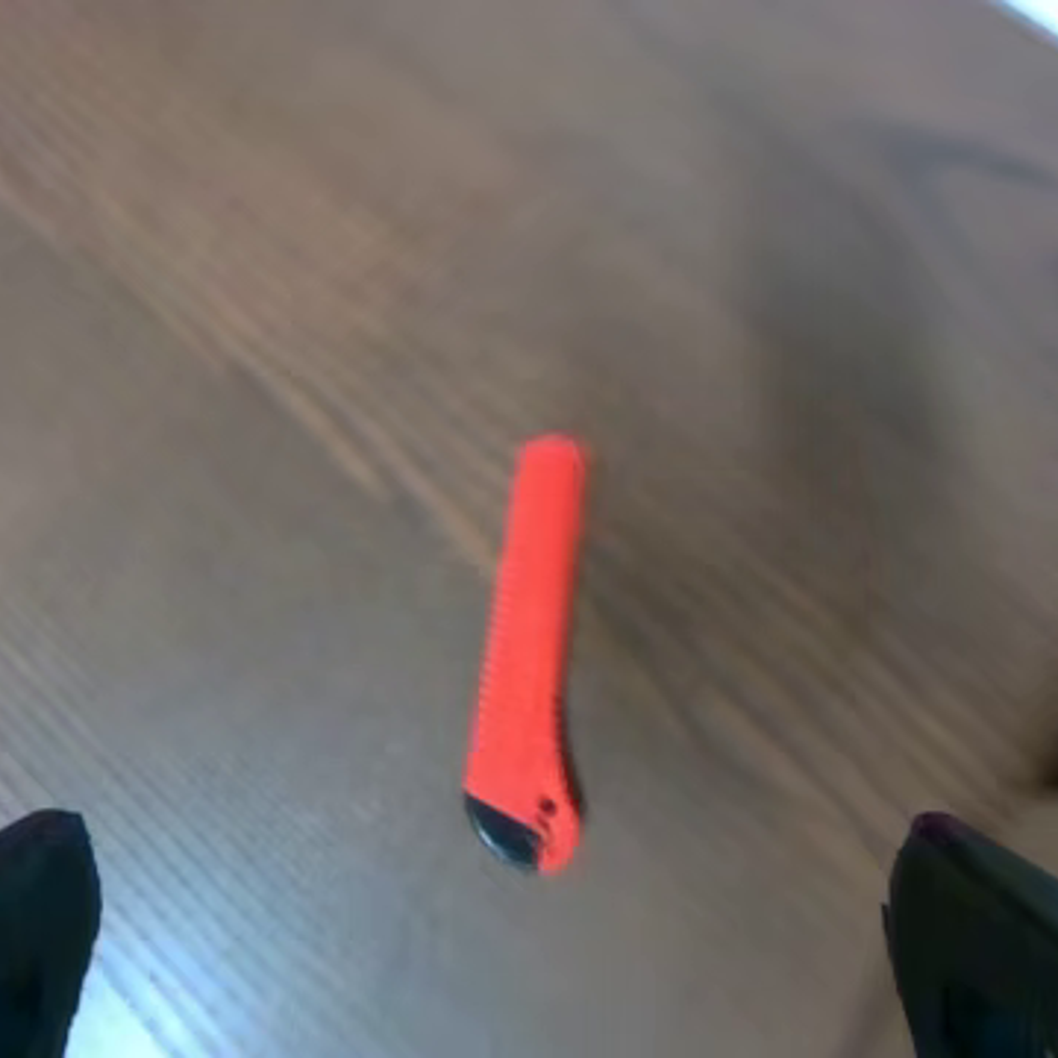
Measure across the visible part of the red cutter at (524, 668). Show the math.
True size ≈ 14.4 cm
Edge pixels: (521, 868), (529, 439)
Size in the image = √((529 - 521)² + (868 - 439)²) = 429 px
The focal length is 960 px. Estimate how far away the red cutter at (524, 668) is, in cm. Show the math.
Depth = focal length × true size / size in the image = 960 × 14.4 / 429 = 32.2 cm
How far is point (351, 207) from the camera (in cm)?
37.2
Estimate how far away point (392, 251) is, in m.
0.368
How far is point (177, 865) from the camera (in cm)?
30.5
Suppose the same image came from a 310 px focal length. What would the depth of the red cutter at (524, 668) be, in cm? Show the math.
Depth = focal length × true size / size in the image = 310 × 14.4 / 429 = 10.4 cm
